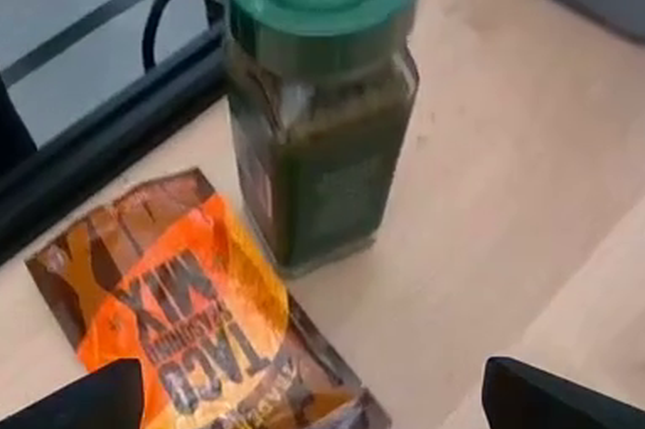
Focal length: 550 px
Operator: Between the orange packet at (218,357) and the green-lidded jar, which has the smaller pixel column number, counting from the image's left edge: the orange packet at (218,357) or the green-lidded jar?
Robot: The orange packet.
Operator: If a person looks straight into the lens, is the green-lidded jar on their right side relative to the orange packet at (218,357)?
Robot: No.
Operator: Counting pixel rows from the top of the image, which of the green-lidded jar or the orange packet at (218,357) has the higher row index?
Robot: The orange packet.
